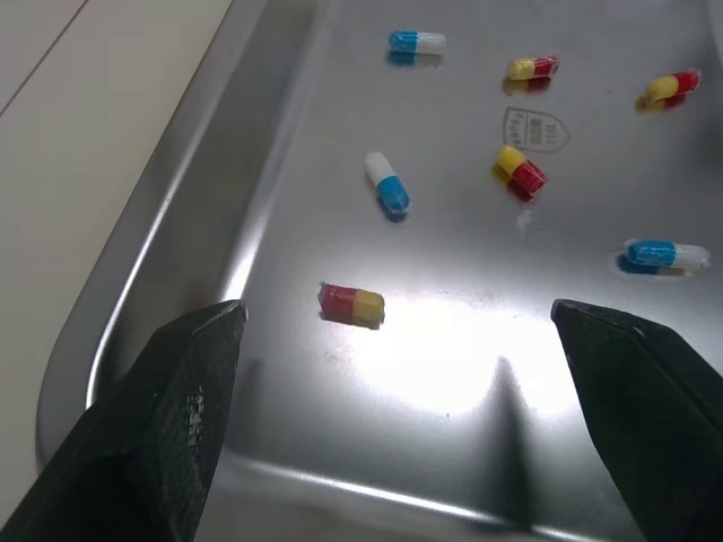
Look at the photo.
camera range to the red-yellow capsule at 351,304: 12.7 cm
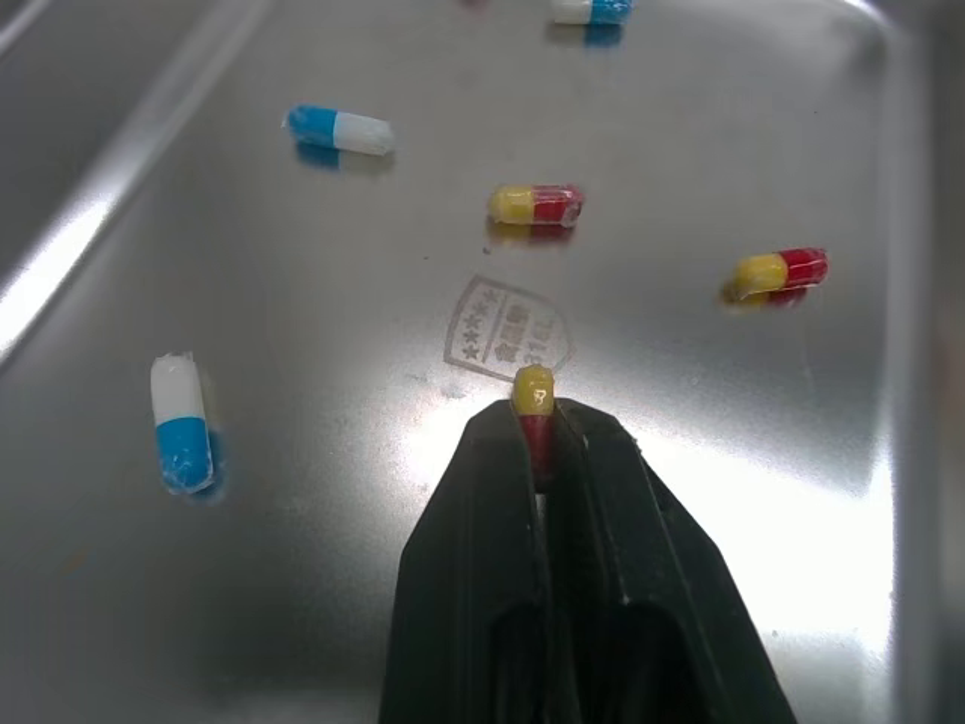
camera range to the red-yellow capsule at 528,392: 10.4 cm
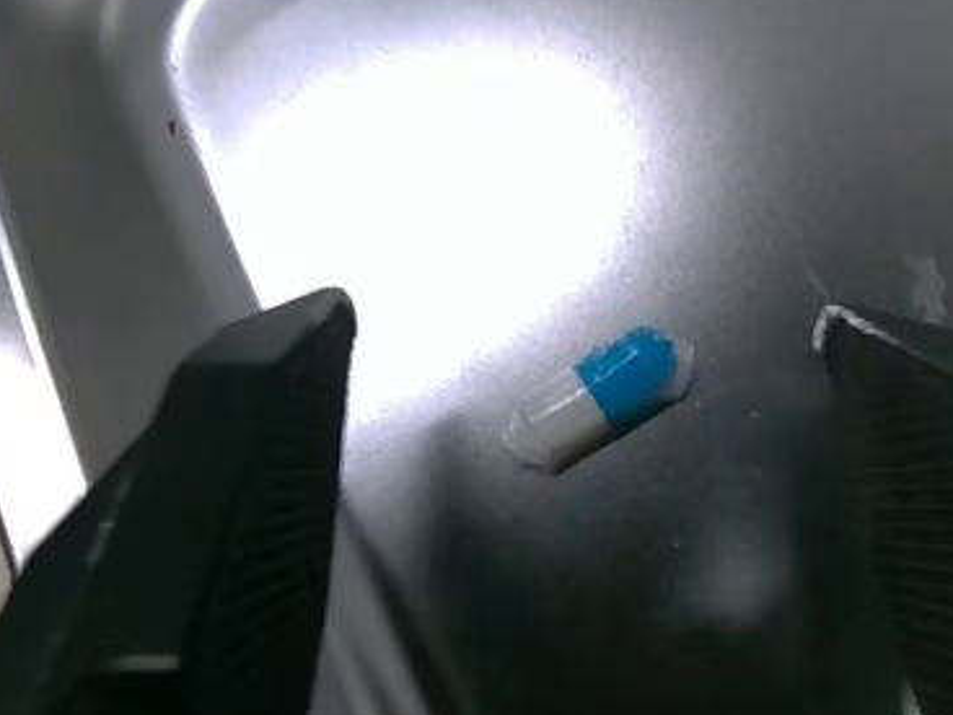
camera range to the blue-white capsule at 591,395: 12.2 cm
